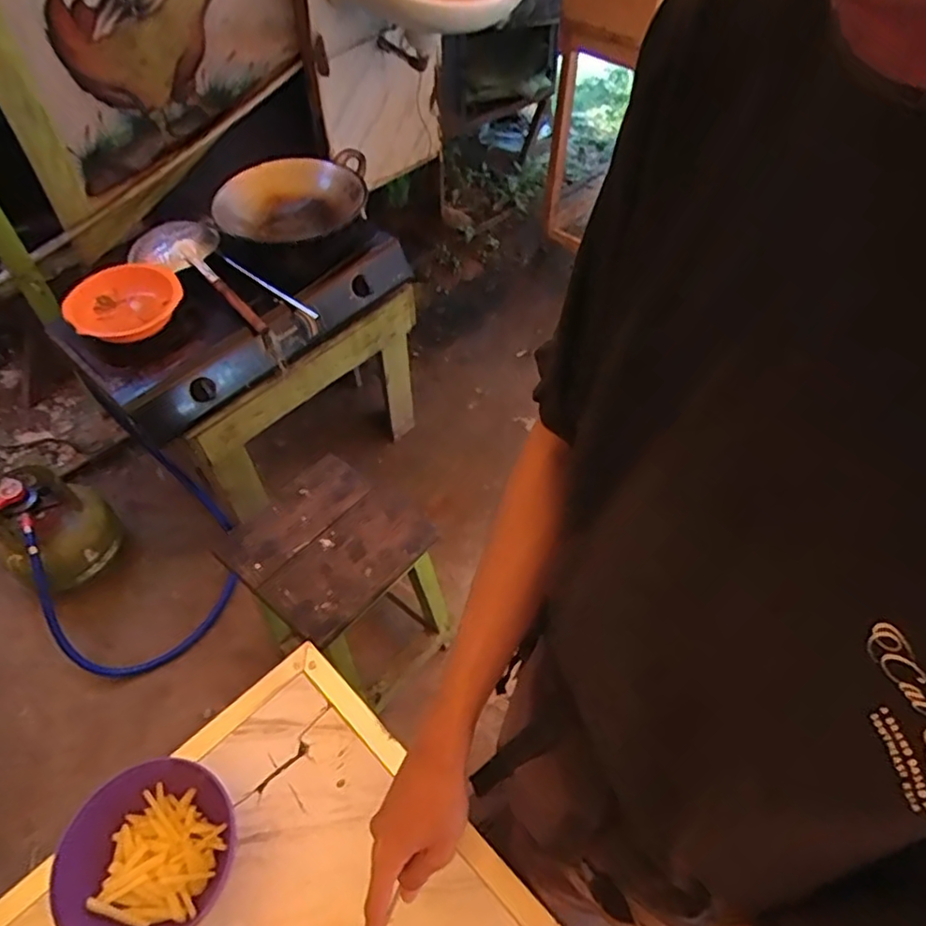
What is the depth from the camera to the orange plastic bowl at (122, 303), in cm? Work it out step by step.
Edges: (61, 304), (180, 303)
Physical span across the line of sight ≈ 23.6 cm
Span in pixels = √((180 − 61)² + (304 − 303)²) = 119 px
Focal length ≈ 630 px
Depth = focal length × physical span / span in pixels = 630 × 23.6 / 119 = 124.9 cm
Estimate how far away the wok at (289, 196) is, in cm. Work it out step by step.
Edges: (211, 212), (368, 190)
Physical span across the line of sight ≈ 36.7 cm
Span in pixels = √((368 − 211)² + (212 − 190)²) = 159 px
Depth = focal length × physical span / span in pixels = 630 × 36.7 / 159 = 145.4 cm
